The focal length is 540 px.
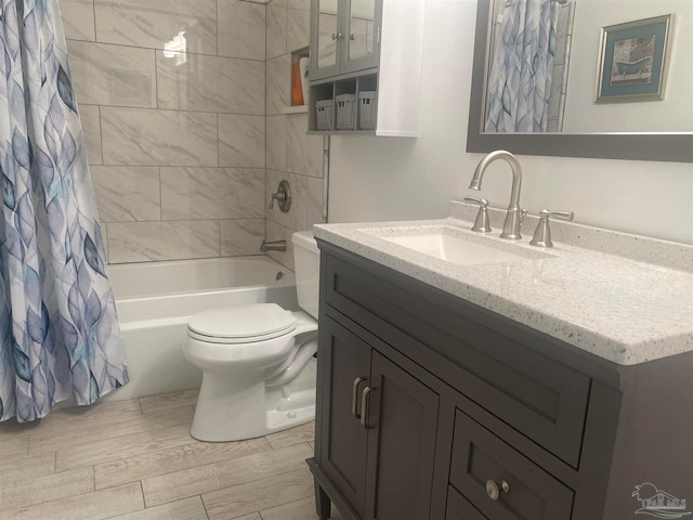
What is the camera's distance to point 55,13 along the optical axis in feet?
6.77

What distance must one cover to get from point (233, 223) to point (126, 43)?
3.85 ft

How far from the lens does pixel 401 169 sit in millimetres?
2064

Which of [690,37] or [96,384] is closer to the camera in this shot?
[690,37]

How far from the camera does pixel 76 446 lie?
2098mm

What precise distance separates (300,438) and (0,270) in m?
1.34

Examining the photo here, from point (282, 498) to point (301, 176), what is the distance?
1.68 m

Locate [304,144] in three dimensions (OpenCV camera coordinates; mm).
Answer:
(-221, -612, 2881)

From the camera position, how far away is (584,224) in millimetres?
1365

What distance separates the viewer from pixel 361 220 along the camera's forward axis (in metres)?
2.38

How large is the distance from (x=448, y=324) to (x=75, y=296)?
173cm

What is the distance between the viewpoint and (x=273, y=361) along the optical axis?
215 cm

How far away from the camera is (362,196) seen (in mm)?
2355

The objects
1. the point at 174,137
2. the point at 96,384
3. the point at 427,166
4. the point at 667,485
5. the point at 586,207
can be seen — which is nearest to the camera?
the point at 667,485

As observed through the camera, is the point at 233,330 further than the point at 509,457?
Yes

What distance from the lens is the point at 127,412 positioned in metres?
2.37

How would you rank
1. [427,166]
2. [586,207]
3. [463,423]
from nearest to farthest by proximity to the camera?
[463,423], [586,207], [427,166]

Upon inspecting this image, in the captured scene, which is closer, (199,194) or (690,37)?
(690,37)

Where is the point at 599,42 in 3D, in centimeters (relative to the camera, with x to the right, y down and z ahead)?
(61, -52, 130)

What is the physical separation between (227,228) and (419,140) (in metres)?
1.83

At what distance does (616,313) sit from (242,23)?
301 centimetres

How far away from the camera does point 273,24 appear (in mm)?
3178

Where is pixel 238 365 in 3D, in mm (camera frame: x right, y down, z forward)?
(-409, 401, 2062)
